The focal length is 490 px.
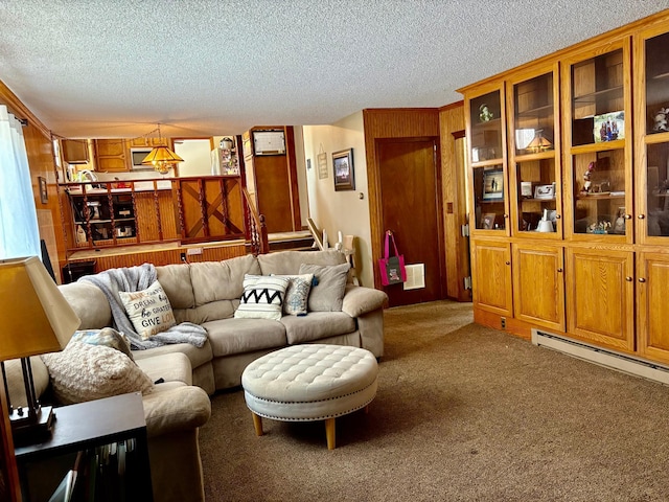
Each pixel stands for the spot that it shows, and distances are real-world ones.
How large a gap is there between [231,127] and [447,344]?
3.89 metres

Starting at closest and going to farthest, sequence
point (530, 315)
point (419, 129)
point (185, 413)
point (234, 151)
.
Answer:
point (185, 413)
point (530, 315)
point (419, 129)
point (234, 151)

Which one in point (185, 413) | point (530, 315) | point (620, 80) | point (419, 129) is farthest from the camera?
point (419, 129)

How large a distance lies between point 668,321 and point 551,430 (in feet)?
3.78

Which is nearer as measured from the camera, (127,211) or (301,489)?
(301,489)

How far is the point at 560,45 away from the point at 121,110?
12.7ft

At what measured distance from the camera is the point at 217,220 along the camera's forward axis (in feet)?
25.8

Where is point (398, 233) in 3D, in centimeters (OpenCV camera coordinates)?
(78, -21, 592)

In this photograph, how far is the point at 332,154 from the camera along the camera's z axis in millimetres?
6605

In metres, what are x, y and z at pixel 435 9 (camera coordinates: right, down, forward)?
(0.54, -1.29, 2.60)

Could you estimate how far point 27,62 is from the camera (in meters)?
3.06

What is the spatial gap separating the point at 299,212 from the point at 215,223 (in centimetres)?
166

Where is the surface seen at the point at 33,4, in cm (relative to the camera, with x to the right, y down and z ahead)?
(-137, -112, 221)

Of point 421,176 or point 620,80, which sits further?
point 421,176

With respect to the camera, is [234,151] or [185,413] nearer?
[185,413]

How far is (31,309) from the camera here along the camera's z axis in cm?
140

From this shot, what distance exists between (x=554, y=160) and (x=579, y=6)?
53.4 inches

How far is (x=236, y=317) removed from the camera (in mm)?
3947

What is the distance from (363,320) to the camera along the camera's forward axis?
3.90 meters

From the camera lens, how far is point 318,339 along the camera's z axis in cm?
378

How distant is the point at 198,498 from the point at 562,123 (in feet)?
11.5

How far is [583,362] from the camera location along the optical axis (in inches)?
144

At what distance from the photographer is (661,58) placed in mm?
3027
